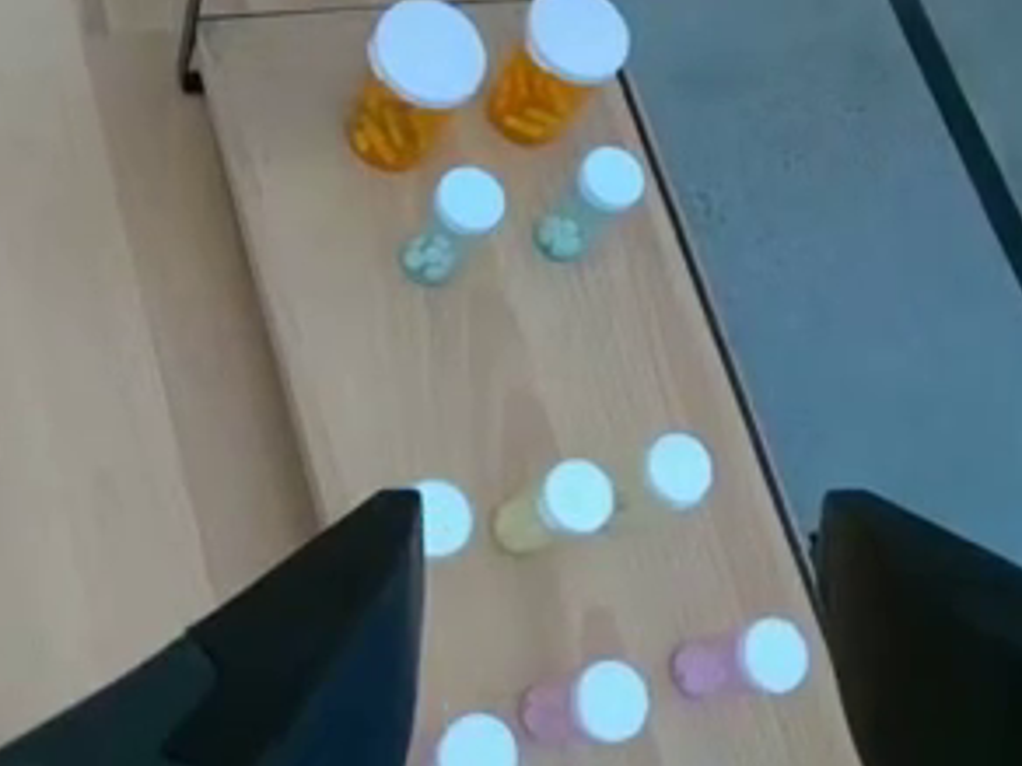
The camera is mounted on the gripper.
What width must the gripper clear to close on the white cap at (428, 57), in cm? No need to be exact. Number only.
5
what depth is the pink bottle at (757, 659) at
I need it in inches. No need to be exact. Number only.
16
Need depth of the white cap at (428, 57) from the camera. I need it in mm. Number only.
437
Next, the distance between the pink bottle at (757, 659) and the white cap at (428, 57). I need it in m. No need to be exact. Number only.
0.26
